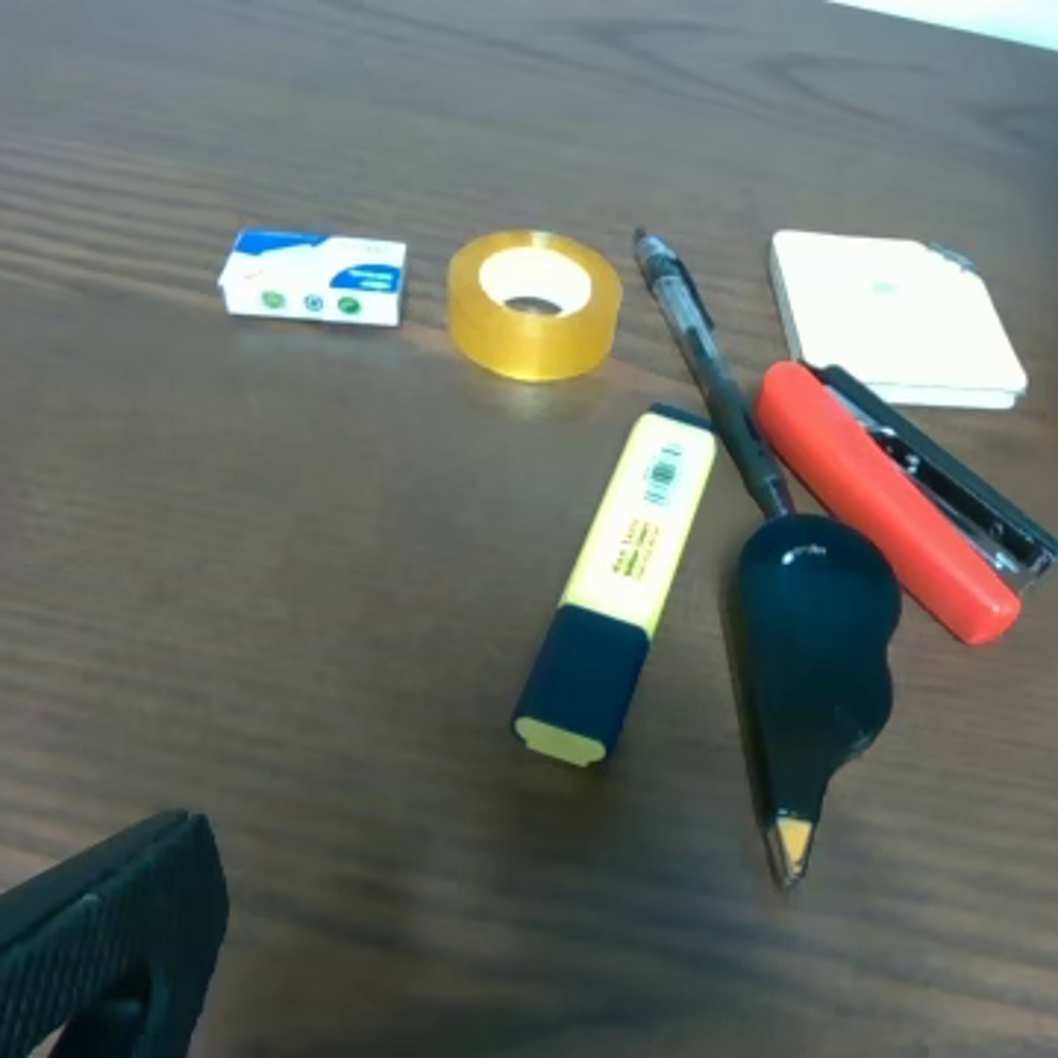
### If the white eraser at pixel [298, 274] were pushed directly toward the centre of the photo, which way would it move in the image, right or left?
right

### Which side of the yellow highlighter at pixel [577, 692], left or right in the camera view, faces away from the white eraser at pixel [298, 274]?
right

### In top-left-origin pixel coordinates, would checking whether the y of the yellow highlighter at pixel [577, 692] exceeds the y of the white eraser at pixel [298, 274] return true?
yes

